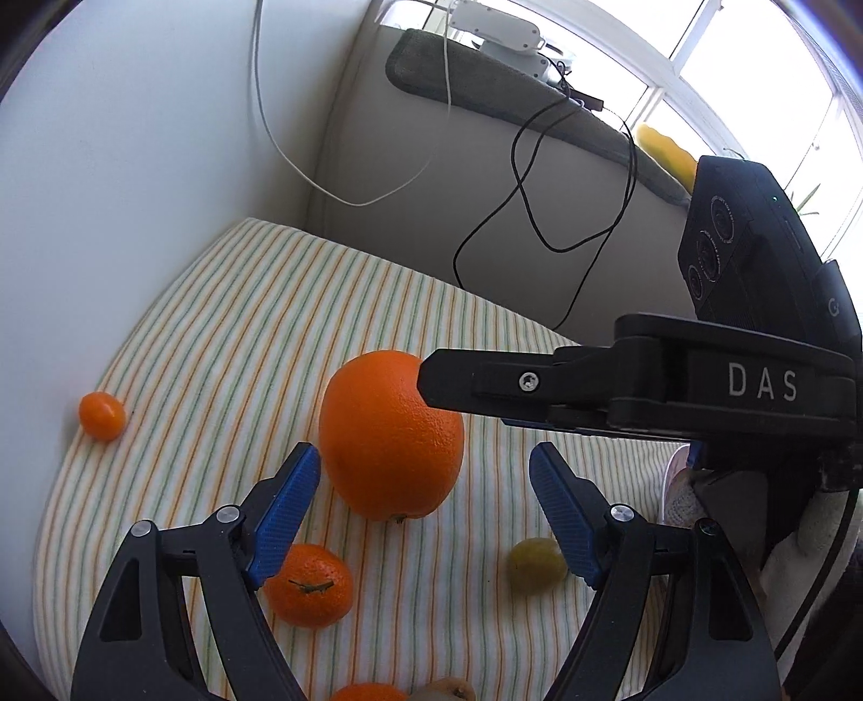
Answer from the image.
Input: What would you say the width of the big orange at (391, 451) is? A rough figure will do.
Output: around 6 cm
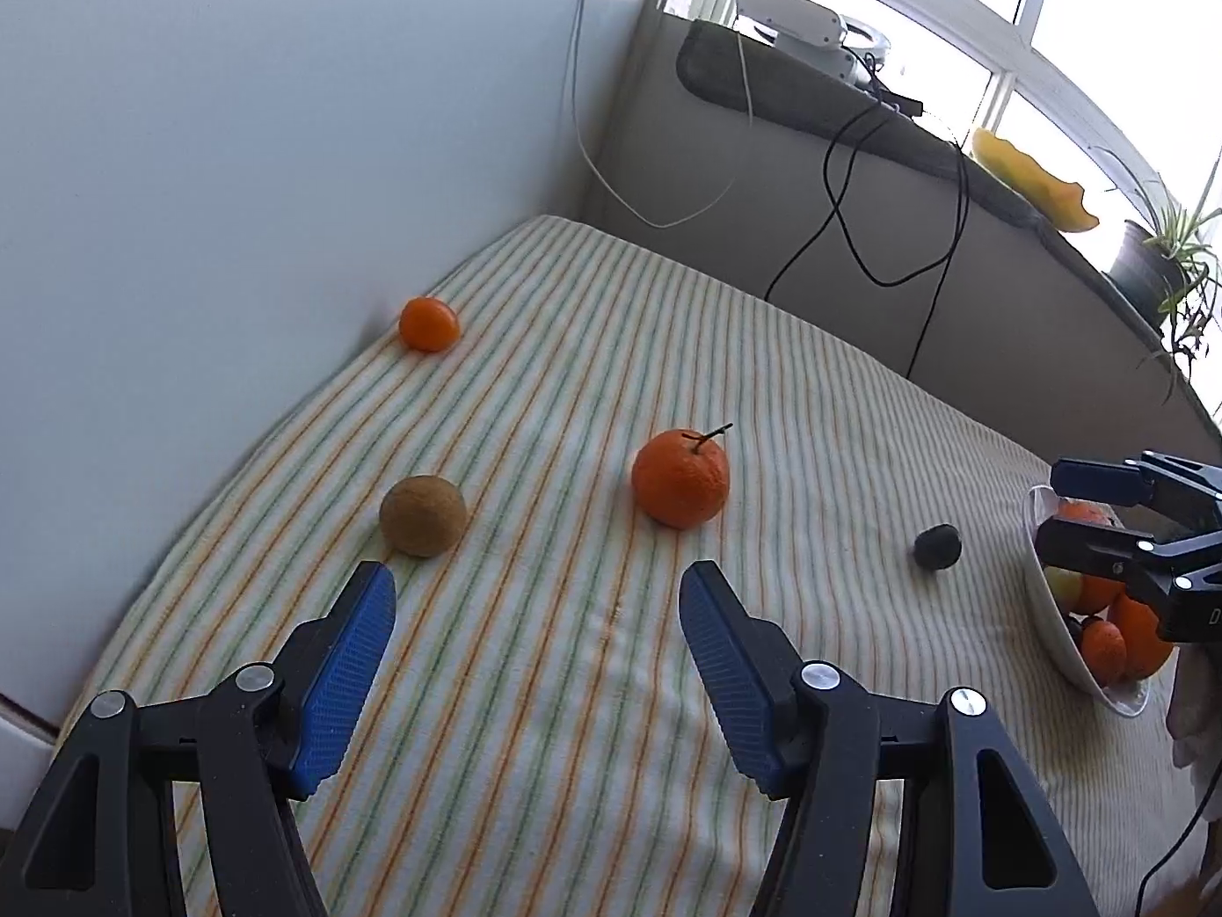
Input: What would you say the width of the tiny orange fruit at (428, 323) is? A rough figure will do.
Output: around 3 cm
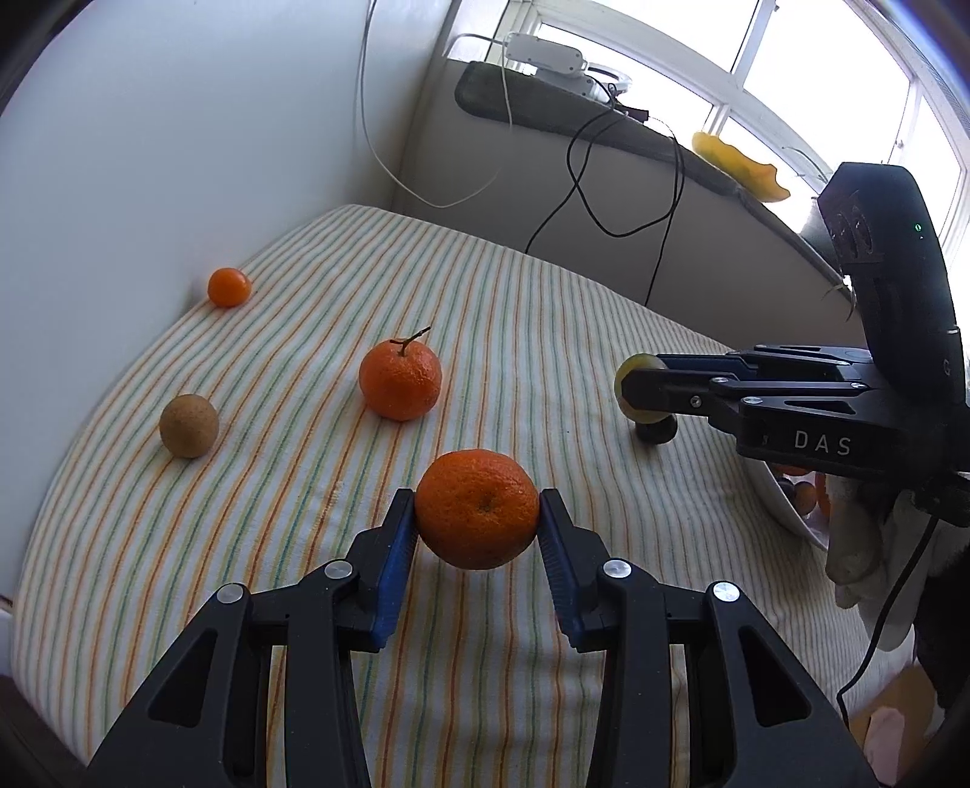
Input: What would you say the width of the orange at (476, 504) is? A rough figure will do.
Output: around 4 cm
